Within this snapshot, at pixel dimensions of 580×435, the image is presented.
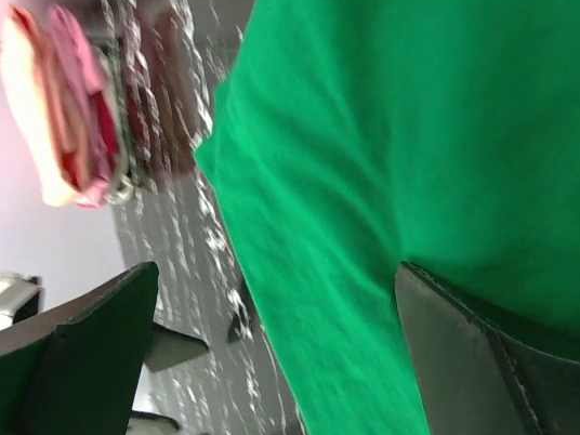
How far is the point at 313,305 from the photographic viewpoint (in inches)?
7.96

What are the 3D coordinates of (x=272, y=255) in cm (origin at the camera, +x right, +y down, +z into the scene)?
(-0.9, 2.0, 22.2)

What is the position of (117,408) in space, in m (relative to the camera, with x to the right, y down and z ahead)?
(-0.046, 0.051, 0.112)

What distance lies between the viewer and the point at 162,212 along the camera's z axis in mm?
478

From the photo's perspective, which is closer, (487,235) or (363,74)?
(487,235)

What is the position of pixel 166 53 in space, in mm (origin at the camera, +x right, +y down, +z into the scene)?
(-105, -139, 354)

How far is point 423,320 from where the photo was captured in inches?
4.85

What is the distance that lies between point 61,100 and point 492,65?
1.691 ft

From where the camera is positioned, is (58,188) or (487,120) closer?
(487,120)

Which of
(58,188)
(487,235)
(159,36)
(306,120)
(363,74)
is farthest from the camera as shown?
(58,188)

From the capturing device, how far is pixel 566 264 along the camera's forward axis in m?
0.109

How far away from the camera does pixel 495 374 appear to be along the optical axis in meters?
0.083

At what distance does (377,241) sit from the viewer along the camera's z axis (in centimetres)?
15.7

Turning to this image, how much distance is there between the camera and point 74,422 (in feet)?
0.290

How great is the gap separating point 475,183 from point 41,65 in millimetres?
528

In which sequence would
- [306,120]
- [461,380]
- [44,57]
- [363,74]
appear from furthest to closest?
[44,57] → [306,120] → [363,74] → [461,380]

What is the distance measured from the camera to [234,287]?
0.343m

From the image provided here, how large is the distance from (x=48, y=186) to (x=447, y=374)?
579 mm

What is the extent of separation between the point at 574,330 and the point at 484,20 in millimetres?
83

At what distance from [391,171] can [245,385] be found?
29.2cm

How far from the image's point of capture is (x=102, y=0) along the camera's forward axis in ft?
1.645

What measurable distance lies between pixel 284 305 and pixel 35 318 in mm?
140

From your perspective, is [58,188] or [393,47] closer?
[393,47]
